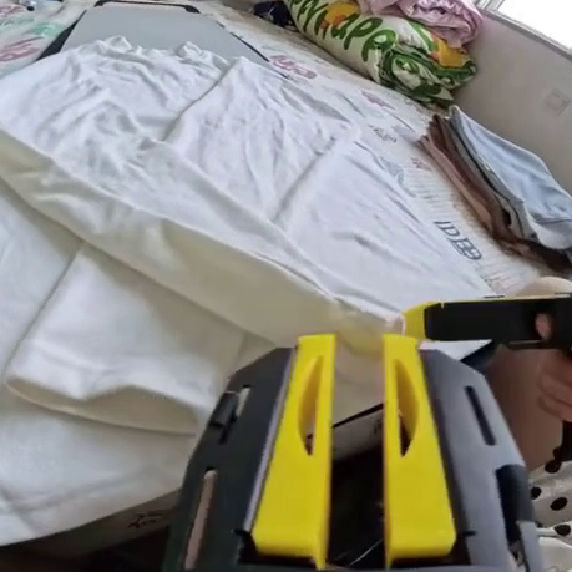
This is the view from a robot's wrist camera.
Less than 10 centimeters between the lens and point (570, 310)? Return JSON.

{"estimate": false}

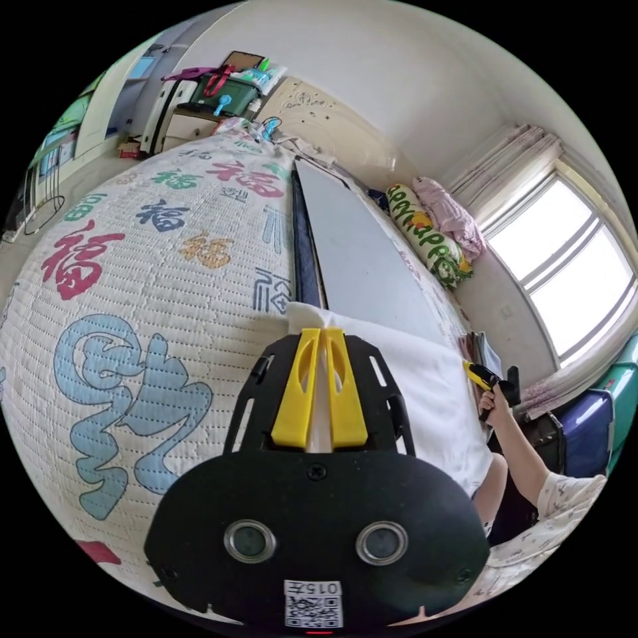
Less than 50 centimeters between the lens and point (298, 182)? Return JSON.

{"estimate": false}

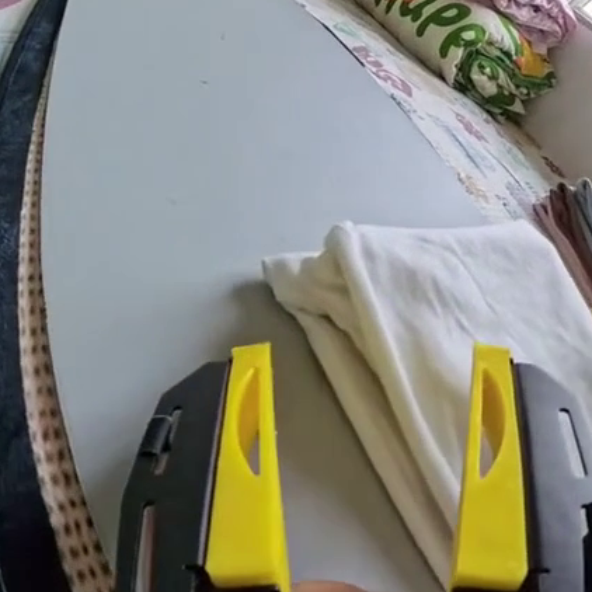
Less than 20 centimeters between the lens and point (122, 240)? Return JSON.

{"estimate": false}

